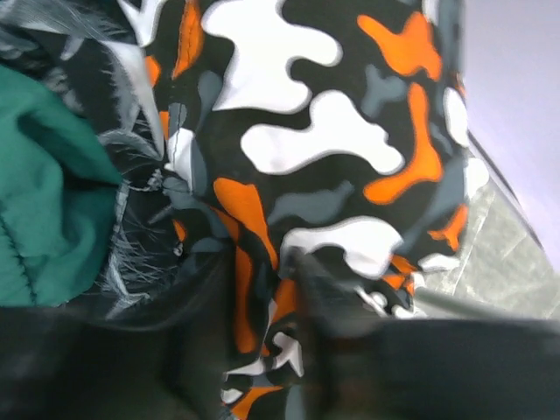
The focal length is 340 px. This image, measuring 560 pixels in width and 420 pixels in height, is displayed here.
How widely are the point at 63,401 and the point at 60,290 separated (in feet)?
0.417

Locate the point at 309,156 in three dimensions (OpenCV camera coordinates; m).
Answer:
(0.011, -0.020, 0.123)

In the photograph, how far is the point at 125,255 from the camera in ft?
0.549

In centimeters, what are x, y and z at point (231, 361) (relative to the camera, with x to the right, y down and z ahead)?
(-1.7, 5.3, 12.0)

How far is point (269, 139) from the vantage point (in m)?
0.120

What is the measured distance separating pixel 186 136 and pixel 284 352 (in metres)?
0.093

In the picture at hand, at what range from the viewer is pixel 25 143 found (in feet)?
0.428

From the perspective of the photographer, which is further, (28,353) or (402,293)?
(402,293)

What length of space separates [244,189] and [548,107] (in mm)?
390

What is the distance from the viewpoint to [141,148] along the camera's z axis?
0.522ft

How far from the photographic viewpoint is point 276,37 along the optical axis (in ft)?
0.396

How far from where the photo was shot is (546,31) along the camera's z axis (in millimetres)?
291

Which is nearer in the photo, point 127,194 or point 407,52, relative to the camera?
point 407,52

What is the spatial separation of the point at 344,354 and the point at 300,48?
11.0 centimetres

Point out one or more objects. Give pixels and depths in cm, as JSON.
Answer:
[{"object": "shorts", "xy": [305, 130], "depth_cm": 12.3}]

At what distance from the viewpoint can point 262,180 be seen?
0.118 metres

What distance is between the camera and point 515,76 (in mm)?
342

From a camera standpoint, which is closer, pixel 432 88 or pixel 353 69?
pixel 353 69
